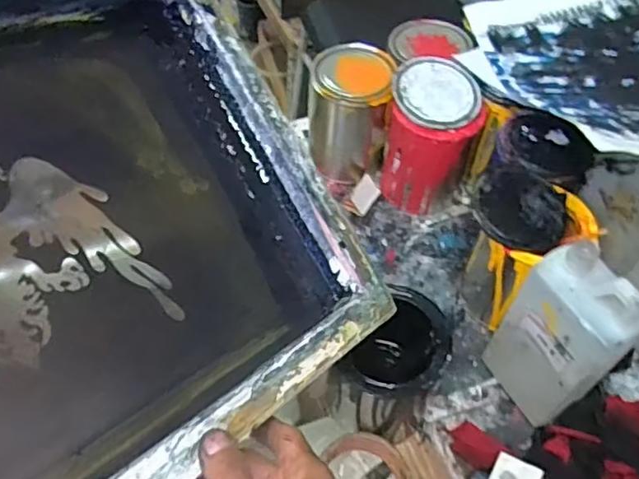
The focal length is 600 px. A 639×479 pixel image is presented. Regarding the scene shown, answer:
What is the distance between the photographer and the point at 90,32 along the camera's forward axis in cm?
46.8

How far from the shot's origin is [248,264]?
46.2 cm

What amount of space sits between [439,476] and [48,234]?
0.433 metres

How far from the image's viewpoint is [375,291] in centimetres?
48.7

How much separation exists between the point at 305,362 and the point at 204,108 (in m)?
0.232

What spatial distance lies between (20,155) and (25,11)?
107 millimetres

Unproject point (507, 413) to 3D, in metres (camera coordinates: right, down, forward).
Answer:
(0.199, 0.184, 0.638)

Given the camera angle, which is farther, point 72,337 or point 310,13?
point 310,13

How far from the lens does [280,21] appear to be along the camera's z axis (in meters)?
1.463

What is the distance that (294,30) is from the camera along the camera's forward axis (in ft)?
4.761

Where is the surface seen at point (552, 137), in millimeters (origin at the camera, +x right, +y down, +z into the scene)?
(262, -114, 677)

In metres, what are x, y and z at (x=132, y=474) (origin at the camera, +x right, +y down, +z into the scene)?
(-0.102, 0.128, 0.329)

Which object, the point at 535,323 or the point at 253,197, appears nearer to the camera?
the point at 253,197

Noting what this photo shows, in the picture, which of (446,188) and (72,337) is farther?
(446,188)

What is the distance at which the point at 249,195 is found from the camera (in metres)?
0.492

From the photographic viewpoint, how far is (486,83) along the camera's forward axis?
0.705m

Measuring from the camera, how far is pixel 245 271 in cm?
45.8

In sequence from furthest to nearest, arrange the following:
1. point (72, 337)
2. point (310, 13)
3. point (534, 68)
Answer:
point (310, 13)
point (534, 68)
point (72, 337)

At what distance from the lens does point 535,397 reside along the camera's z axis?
0.610 meters

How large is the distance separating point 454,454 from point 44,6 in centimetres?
53.7

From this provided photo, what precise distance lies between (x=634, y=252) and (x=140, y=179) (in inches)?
19.36

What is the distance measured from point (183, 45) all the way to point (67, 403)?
308 millimetres

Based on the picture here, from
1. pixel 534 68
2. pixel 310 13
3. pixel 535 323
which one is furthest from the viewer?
pixel 310 13
